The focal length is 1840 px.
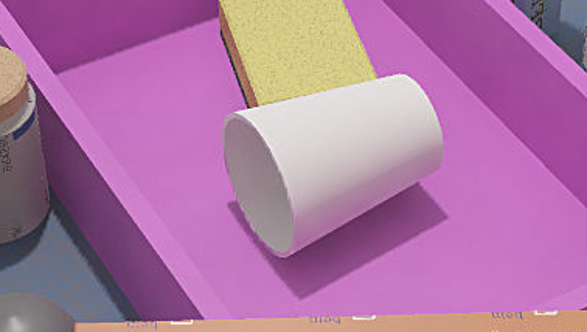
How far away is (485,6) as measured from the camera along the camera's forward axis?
1040mm

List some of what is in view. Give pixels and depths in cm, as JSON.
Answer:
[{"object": "sponge", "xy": [291, 41], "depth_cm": 107.8}]

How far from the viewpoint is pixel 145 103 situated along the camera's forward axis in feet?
3.566

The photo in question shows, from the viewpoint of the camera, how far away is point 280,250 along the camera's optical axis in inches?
38.70

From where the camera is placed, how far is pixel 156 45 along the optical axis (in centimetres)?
112.6

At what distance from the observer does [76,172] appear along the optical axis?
979mm

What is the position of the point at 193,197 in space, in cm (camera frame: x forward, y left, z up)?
(102.8, 5.6, -1.8)

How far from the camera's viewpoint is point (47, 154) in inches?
40.22

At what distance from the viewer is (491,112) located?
107.7cm

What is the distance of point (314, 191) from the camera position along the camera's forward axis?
94.6cm
